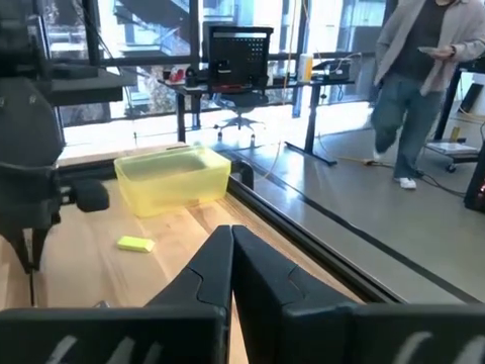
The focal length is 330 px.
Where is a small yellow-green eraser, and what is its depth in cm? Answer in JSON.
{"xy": [135, 244], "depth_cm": 45.6}
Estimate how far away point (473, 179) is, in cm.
230.6
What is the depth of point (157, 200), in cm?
53.1
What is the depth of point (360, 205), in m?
2.367
